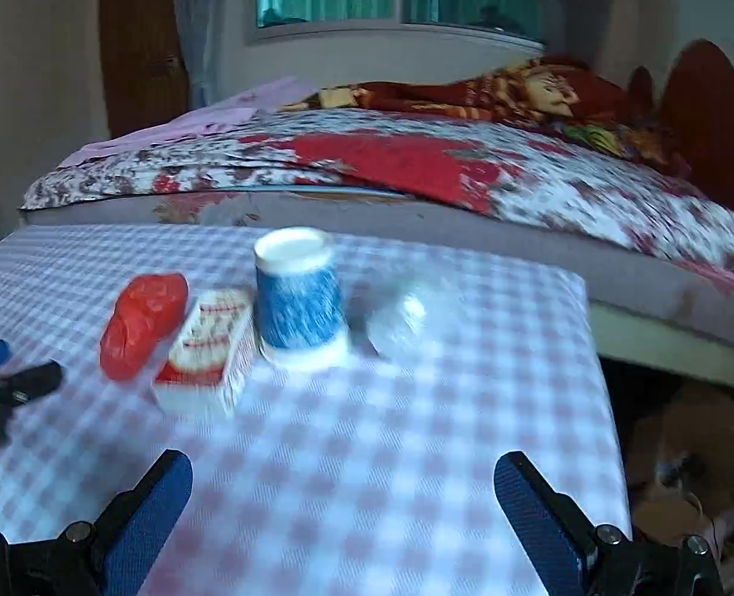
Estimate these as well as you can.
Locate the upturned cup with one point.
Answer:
[299, 298]
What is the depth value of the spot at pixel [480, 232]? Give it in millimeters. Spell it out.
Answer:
Four hundred sixty-five millimetres.
